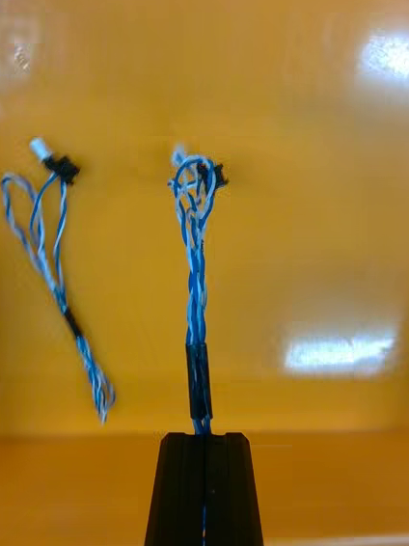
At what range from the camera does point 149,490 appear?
0.720ft

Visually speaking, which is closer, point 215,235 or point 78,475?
point 215,235

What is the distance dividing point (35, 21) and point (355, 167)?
0.477 ft

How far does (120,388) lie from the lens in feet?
0.737

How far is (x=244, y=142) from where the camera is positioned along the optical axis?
0.165m

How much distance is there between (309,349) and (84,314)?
0.129m

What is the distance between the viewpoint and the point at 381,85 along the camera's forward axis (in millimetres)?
159

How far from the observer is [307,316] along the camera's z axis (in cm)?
21.3

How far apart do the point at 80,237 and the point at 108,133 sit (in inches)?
1.96

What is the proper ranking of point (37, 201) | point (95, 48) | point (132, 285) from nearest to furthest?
point (95, 48) → point (37, 201) → point (132, 285)

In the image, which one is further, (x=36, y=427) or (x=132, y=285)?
(x=36, y=427)

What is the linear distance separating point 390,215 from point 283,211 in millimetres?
56

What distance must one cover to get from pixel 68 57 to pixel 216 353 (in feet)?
0.530

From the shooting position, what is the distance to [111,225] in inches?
6.95

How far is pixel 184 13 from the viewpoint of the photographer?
140mm

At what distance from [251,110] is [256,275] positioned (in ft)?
0.264

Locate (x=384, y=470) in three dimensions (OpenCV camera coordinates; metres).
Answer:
(0.115, 0.126, 0.244)

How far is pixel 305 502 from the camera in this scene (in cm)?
22.2

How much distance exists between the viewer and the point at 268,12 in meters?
0.142

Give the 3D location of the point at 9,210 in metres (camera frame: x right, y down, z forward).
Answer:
(-0.087, -0.028, 0.169)

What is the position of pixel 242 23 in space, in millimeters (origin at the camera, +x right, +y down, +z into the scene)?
(15, -97, 143)

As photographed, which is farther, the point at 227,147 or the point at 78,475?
the point at 78,475

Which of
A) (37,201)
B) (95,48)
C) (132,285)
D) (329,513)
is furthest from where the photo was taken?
(329,513)
